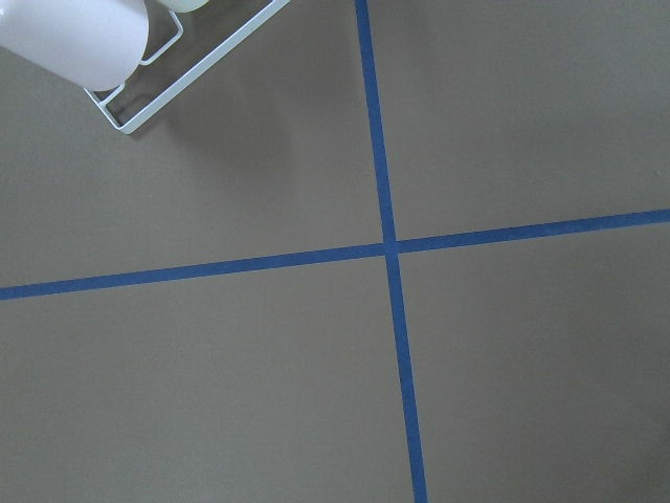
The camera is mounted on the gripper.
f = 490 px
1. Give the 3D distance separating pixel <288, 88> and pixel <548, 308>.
~267 mm
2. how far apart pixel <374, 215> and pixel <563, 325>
~166 mm
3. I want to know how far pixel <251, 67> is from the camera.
~398 mm
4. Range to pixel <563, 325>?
~368 mm
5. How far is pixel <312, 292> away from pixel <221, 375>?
~99 mm
